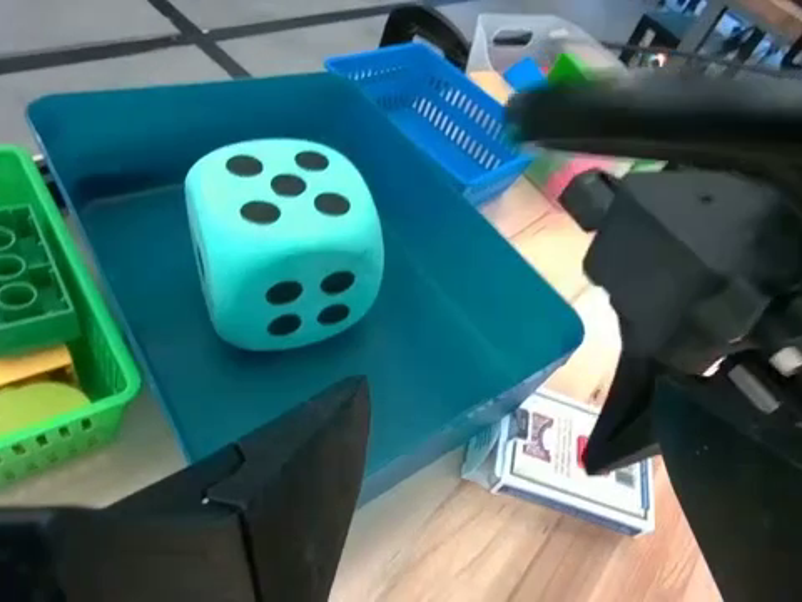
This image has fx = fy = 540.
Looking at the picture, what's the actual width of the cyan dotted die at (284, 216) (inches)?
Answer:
3.2 in
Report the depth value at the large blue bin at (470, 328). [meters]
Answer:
0.363 m
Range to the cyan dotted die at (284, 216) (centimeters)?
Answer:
24.1 cm
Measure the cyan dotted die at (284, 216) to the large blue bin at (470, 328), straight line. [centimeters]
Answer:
15.7 cm
